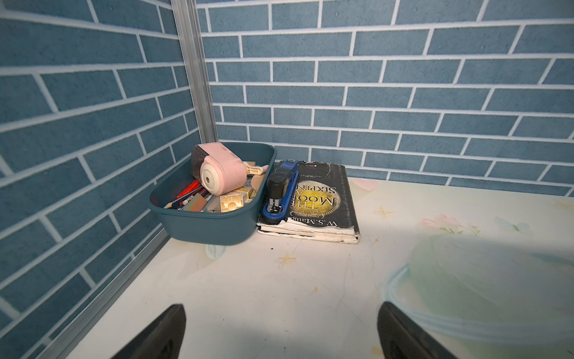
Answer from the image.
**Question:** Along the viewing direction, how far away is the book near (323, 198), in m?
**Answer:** About 0.342 m.

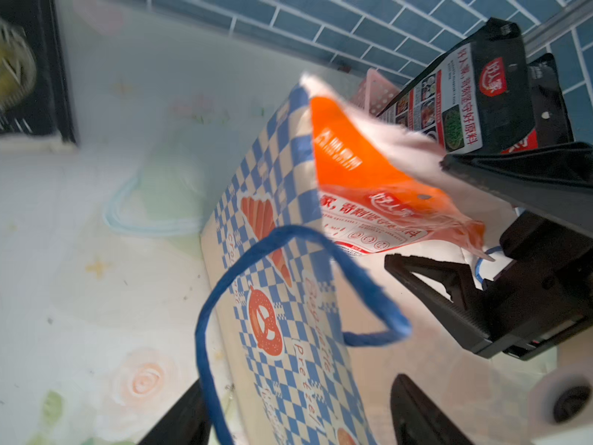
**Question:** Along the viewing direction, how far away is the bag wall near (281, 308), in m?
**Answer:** About 0.139 m.

